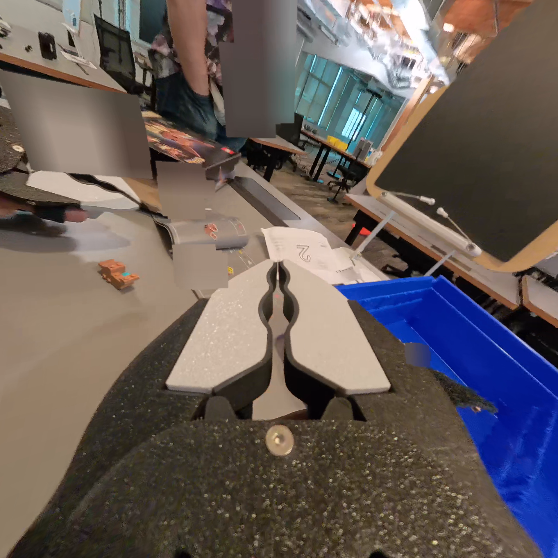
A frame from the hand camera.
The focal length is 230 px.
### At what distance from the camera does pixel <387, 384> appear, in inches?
2.6 inches

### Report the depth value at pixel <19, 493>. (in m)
0.140 metres

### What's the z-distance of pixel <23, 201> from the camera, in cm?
22.6 centimetres

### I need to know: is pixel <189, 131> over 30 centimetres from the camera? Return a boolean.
True

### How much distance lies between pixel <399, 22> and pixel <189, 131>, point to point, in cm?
656.7 centimetres

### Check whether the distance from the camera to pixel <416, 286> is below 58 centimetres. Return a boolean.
True

